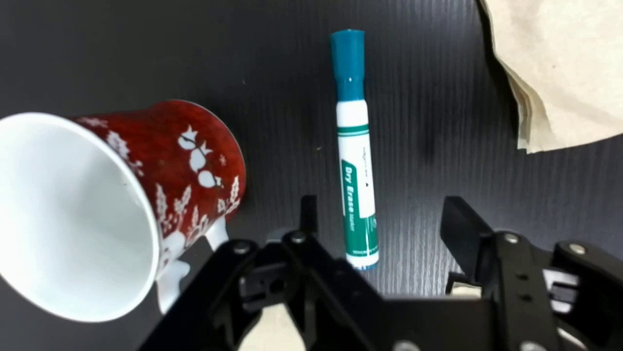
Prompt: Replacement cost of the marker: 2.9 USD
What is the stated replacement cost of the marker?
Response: 2.9 USD

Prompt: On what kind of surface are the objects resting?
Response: The objects are resting on a dark surface with a fine, grain-like texture.

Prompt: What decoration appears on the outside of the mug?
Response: The outside of the mug bears pale, plant-like motifs on a red background.

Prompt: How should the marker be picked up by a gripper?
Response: The marker should be grasped gently across the middle of its barrel, with the jaws closing from either side.

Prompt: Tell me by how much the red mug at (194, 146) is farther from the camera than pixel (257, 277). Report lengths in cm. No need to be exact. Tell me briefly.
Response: That's about 8 cm.

